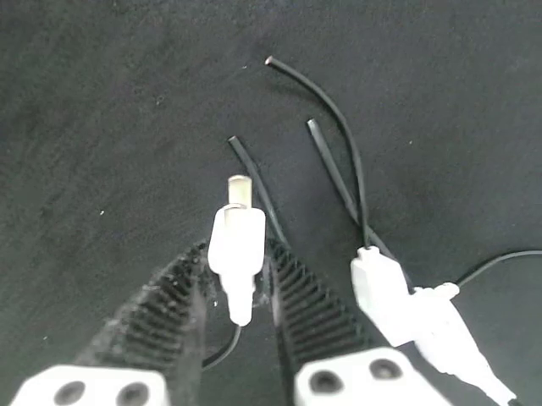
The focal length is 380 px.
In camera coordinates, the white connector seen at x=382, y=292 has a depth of 213 mm.
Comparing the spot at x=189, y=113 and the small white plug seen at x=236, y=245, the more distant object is the spot at x=189, y=113.
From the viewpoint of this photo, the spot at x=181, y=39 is 185 mm away.
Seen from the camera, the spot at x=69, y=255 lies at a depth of 192 mm.
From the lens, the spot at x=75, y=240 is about 191 mm away.
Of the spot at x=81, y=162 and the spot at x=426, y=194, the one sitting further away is the spot at x=426, y=194.
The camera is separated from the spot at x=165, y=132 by 192 mm.
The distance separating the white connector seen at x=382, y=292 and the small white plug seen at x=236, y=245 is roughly 123 mm.
